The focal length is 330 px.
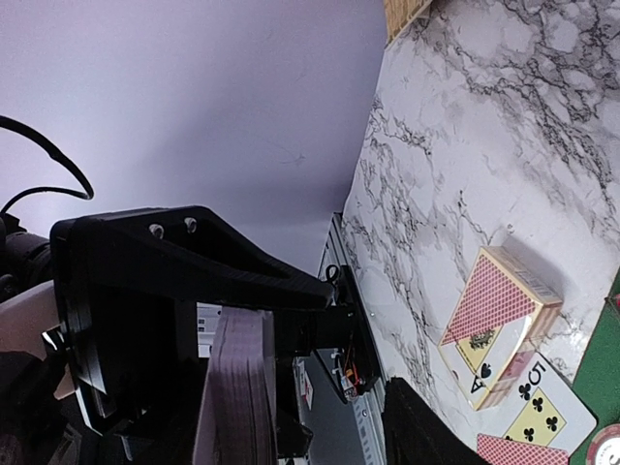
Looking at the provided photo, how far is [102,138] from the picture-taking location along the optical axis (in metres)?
0.466

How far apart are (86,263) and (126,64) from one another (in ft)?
1.420

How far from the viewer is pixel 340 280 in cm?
52.6

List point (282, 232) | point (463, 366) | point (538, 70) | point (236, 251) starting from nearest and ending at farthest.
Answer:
1. point (236, 251)
2. point (538, 70)
3. point (463, 366)
4. point (282, 232)

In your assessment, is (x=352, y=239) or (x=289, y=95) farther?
(x=352, y=239)

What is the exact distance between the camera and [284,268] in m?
0.119

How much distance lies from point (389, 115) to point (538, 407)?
347mm

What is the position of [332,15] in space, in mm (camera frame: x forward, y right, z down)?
(391, 42, -291)

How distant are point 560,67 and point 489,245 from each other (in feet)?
0.428

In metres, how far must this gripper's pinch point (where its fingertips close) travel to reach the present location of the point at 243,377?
0.035

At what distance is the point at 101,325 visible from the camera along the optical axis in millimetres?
102

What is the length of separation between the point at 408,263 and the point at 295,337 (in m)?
0.177

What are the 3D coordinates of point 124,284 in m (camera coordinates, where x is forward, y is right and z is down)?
(0.096, -0.057, 0.017)

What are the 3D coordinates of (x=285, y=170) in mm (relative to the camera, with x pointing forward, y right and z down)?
(549, -28, -99)

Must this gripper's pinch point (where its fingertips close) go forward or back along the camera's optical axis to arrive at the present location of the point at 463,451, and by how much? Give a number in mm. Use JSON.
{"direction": "back", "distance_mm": 40}

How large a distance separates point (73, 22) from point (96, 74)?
3.59 inches

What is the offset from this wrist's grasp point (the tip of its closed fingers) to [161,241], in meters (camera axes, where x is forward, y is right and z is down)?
(0.006, -0.046, -0.048)

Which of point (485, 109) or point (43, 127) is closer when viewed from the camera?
point (485, 109)

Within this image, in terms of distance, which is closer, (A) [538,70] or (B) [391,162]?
(A) [538,70]

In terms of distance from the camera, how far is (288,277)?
0.113 metres

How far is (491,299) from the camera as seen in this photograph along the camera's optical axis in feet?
0.588

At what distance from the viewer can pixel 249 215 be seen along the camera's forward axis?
1.980ft

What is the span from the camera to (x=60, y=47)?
0.355 metres

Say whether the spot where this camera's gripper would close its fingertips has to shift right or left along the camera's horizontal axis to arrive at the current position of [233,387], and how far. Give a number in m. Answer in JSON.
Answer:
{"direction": "left", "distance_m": 0.017}

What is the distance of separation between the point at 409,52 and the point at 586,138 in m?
0.254

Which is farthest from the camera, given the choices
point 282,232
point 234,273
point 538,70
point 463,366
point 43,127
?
point 282,232

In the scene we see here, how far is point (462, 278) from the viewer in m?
0.240
